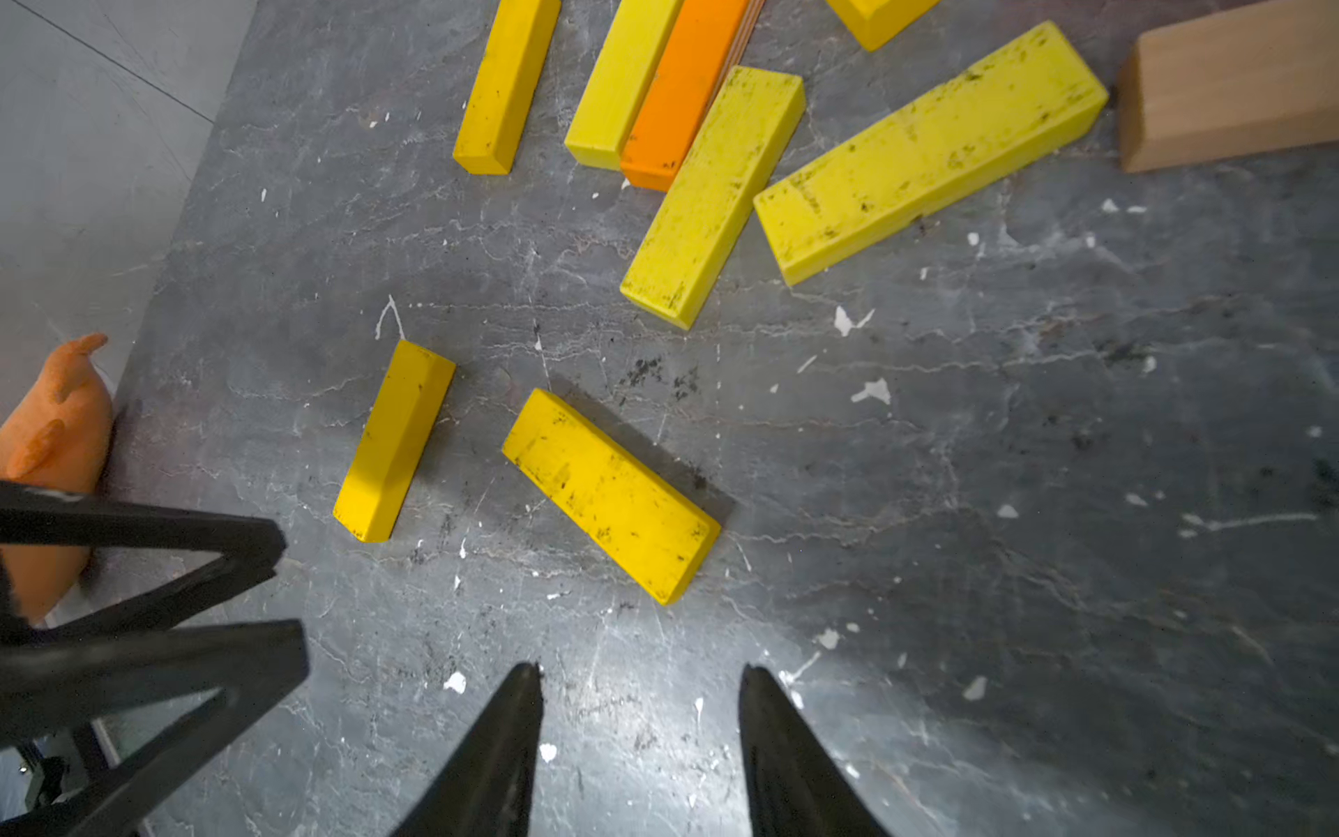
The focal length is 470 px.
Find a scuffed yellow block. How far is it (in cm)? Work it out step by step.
Location: (420, 373)
Opposite edges: (355, 536), (429, 351)
Span in the image = √((429 − 355)² + (536 − 351)²) = 199 px
Actual span ≈ 9.0 cm
Depth = focal length × actual span ÷ span in the image = 470 × 9.0 ÷ 199 = 21.3 cm
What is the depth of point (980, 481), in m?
0.132
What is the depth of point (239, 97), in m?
0.416
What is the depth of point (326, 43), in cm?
35.5
